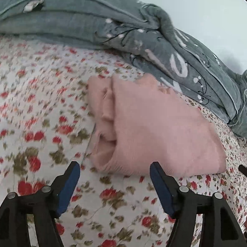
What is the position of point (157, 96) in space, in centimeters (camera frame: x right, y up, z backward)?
(8.3, 6.6, -30.5)

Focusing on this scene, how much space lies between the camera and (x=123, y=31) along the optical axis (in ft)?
1.033

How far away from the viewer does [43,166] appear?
13.6cm

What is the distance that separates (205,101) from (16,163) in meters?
0.614

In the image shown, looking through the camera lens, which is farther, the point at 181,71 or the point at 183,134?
the point at 181,71

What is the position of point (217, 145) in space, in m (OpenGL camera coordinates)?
(0.271, -0.058, -0.292)

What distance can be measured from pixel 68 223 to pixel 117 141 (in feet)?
0.435

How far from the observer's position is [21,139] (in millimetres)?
141

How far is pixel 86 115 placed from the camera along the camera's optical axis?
21.5 centimetres

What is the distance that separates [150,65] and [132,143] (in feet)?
1.043

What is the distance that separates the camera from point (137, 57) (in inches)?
15.56

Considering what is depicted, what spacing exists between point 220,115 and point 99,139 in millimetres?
598

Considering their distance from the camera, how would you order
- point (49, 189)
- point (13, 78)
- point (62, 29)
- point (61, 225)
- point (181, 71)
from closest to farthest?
point (49, 189) < point (61, 225) < point (13, 78) < point (62, 29) < point (181, 71)

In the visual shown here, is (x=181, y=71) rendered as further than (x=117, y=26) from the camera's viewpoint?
Yes

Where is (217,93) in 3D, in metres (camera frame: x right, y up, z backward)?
(0.394, 0.132, -0.424)

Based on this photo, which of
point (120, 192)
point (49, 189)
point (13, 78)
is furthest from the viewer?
point (13, 78)

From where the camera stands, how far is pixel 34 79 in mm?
213

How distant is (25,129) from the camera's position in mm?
152

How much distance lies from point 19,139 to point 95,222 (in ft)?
0.513

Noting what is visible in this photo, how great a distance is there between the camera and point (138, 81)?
0.341 metres

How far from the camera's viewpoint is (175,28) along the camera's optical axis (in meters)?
0.431

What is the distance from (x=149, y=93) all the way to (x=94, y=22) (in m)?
0.263
